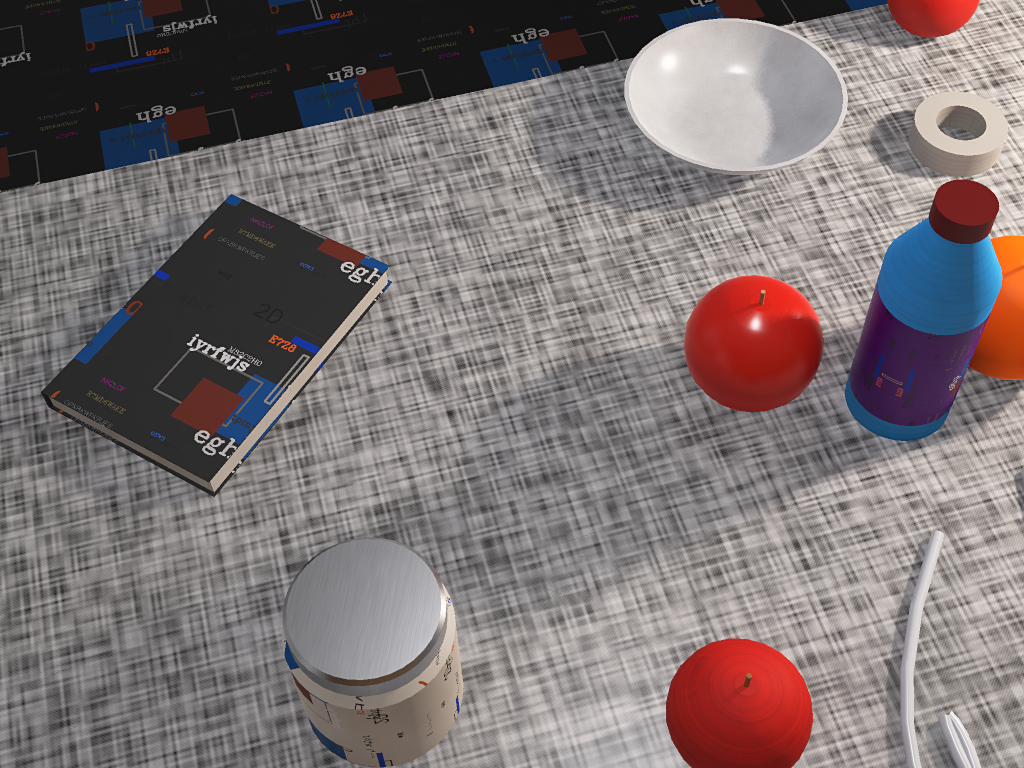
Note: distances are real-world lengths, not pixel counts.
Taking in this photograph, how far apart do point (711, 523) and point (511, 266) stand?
0.698 feet

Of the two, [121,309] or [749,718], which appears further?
[121,309]

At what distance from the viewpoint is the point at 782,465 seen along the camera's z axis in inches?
29.87

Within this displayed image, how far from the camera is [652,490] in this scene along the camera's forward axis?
751mm

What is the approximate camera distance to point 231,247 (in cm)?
84.0

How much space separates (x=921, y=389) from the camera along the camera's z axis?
72.6 centimetres

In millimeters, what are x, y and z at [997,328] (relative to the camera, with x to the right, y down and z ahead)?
(261, -30, 739)

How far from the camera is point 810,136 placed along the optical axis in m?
0.89

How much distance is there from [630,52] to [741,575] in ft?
5.50

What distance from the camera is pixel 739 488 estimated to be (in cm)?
75.1

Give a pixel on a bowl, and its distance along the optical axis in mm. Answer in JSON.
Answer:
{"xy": [735, 96], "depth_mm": 925}

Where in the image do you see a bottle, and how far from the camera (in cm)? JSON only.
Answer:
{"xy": [926, 316], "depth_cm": 68.0}

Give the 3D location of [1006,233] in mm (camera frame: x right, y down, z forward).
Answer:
(308, -94, 854)

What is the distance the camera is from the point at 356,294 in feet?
2.68

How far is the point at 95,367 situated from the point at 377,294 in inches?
6.69

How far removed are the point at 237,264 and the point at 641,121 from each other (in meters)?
0.27

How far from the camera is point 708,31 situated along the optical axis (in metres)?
0.93

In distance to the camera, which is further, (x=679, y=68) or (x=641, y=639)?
(x=679, y=68)

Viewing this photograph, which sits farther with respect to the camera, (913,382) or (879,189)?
(879,189)
